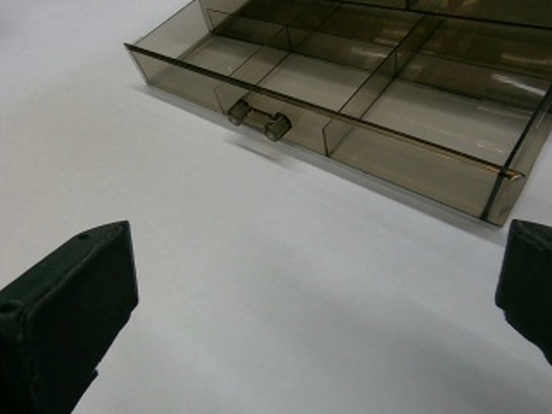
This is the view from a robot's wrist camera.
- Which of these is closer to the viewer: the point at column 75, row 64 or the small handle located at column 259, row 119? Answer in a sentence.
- The nearer to the camera, of the point at column 75, row 64 and the small handle located at column 259, row 119, is the small handle located at column 259, row 119.
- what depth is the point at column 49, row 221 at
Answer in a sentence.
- The point at column 49, row 221 lies at roughly 7.6 in from the camera.
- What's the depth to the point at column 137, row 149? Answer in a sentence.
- The range from the camera to the point at column 137, row 149 is 8.4 in.
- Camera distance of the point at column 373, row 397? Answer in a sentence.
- The camera depth at the point at column 373, row 397 is 4.5 in.
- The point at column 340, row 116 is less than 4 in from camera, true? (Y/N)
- N
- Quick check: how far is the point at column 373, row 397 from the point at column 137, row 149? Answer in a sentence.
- The estimated distance from the point at column 137, row 149 to the point at column 373, row 397 is 6.9 in.
